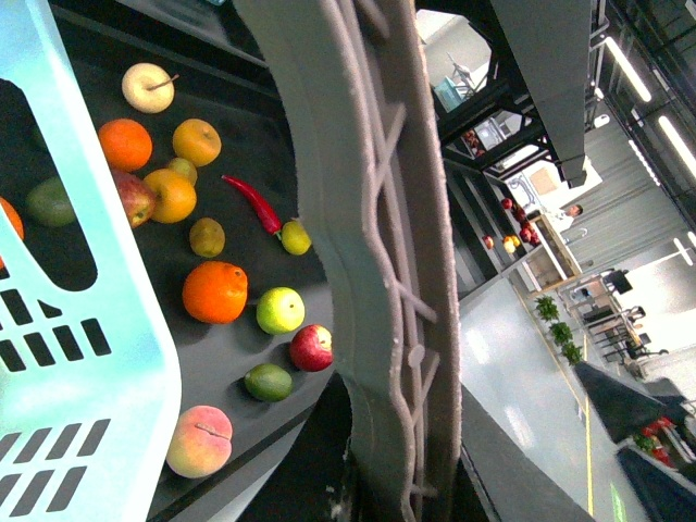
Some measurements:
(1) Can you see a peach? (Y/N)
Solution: Y.
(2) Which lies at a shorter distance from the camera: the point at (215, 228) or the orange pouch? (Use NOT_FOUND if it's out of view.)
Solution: NOT_FOUND
